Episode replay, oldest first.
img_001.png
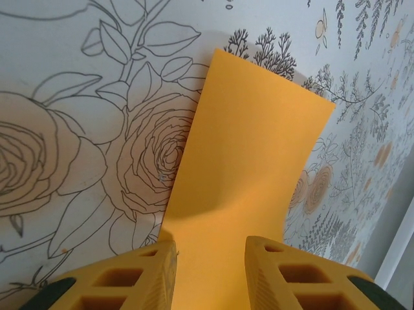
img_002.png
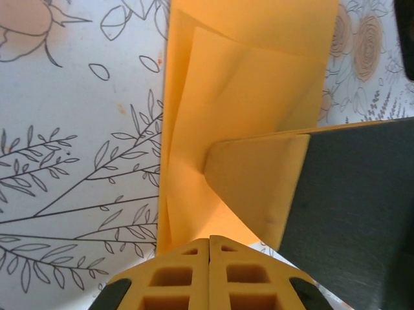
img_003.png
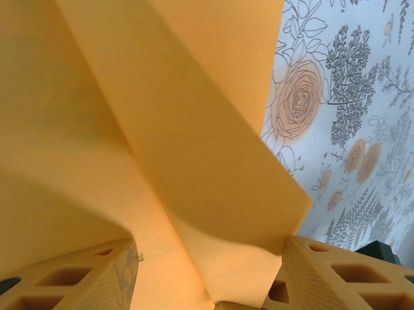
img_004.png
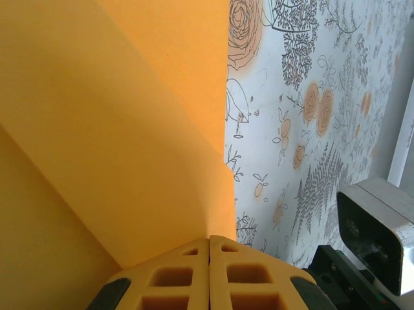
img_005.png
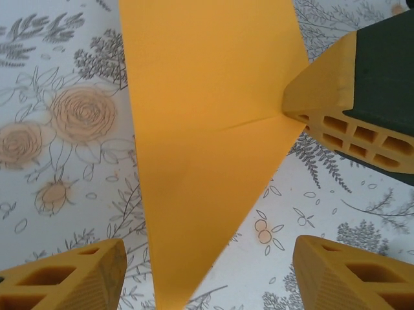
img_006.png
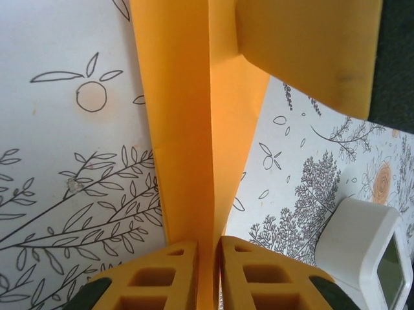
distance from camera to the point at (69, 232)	69 millimetres.
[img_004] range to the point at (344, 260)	165 millimetres.
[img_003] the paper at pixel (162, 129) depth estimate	76 millimetres.
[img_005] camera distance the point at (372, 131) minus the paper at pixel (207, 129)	-23 millimetres.
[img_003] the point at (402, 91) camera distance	214 millimetres.
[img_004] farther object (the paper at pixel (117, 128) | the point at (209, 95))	The point at (209, 95).
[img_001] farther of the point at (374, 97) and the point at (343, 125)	The point at (374, 97).
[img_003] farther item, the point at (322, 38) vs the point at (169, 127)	The point at (322, 38).
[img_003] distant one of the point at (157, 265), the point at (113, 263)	The point at (157, 265).
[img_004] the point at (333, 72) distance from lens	206 millimetres.
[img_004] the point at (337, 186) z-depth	324 millimetres.
